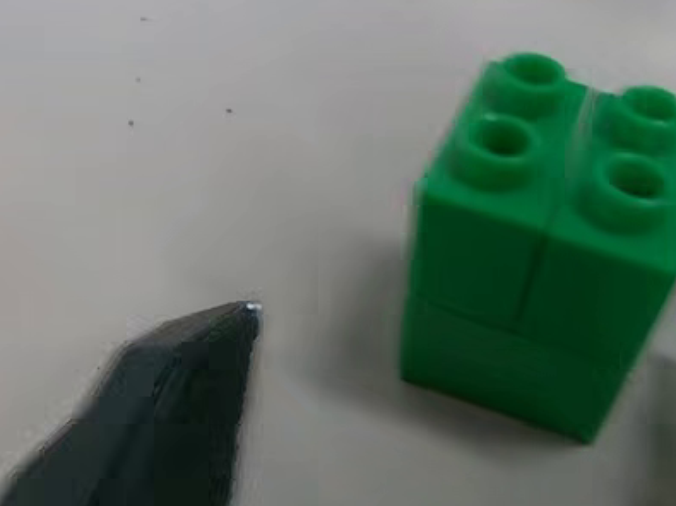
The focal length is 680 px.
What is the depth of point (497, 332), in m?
0.094
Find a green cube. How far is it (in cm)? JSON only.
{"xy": [557, 245], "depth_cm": 8.2}
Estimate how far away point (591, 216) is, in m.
0.082
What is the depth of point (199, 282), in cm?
12.3
